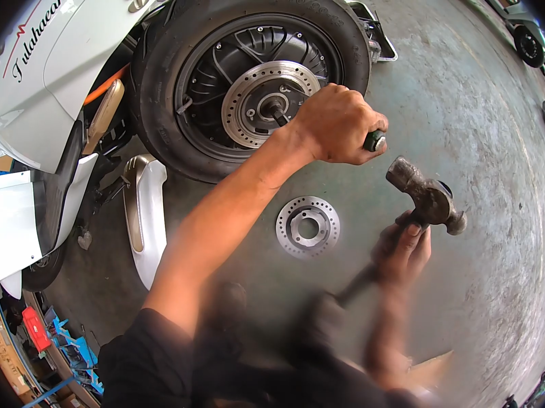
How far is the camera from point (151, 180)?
0.584m

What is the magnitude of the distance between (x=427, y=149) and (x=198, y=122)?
663 millimetres

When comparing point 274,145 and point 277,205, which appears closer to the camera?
point 274,145

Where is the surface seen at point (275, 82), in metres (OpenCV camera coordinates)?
(0.004, -0.191, 0.289)

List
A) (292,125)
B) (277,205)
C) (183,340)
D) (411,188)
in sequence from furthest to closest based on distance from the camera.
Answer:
(277,205) > (292,125) > (411,188) > (183,340)

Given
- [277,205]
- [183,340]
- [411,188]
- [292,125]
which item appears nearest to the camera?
[183,340]

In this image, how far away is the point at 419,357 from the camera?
0.462 m

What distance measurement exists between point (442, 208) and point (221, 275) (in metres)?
0.588

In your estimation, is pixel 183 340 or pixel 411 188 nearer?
pixel 183 340

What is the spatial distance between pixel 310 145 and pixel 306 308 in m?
0.508

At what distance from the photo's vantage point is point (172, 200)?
62.1 centimetres

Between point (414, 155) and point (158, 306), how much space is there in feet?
2.371

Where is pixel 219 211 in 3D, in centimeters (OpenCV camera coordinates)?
(-6.0, 0.8, 23.3)

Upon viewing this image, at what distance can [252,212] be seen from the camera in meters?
0.241

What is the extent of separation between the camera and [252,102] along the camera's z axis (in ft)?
1.008

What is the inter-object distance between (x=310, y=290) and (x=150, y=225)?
0.522 metres

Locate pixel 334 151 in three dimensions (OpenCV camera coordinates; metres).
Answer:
(0.066, -0.057, 0.215)

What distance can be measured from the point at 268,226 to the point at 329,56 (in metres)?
0.452

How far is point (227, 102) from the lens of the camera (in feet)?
0.934

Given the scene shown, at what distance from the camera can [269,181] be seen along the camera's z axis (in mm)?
229

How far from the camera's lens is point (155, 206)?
1.919ft

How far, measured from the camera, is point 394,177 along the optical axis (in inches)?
7.88
